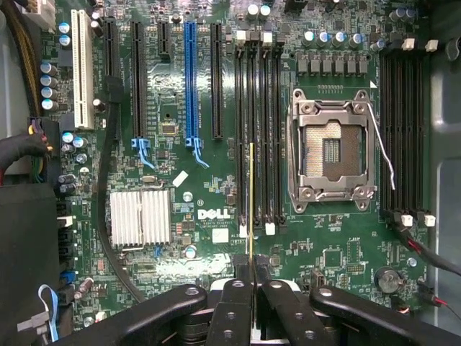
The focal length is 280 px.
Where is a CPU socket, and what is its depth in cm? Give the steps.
Pixel: (330, 133)
Endpoints: (329, 100), (332, 201)
Size in the image = sqrt((332 - 329)^2 + (201 - 100)^2) = 101 px
Physical size ≈ 8.4 cm
Distance = focal length * physical size / size in the image = 280 * 8.4 / 101 = 23.3 cm
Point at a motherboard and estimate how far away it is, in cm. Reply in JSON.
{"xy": [261, 79], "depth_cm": 23.1}
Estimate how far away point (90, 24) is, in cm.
21.5
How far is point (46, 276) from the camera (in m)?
0.184
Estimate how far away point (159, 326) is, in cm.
8.6
